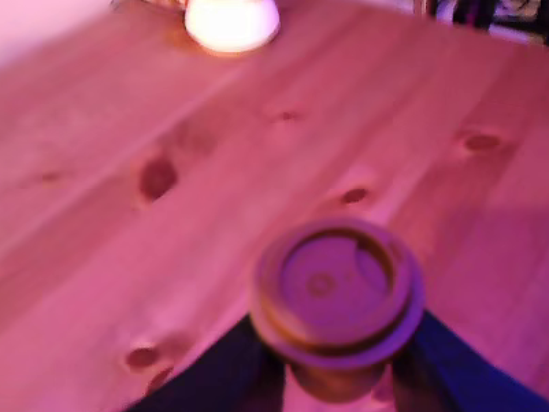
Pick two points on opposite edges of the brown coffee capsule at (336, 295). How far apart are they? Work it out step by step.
True size: about 2.7 cm
Edge pixels: (288, 360), (385, 232)
Size in the image = sqrt((385 - 288)^2 + (360 - 232)^2) = 161 px
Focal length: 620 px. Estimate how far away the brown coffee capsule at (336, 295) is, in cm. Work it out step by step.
Depth = focal length * true size / size in the image = 620 * 2.7 / 161 = 10.4 cm
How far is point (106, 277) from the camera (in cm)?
36.1
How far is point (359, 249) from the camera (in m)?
0.106
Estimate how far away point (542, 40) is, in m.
1.158
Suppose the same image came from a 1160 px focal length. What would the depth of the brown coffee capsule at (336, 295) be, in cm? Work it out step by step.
Depth = focal length * true size / size in the image = 1160 * 2.7 / 161 = 19.5 cm
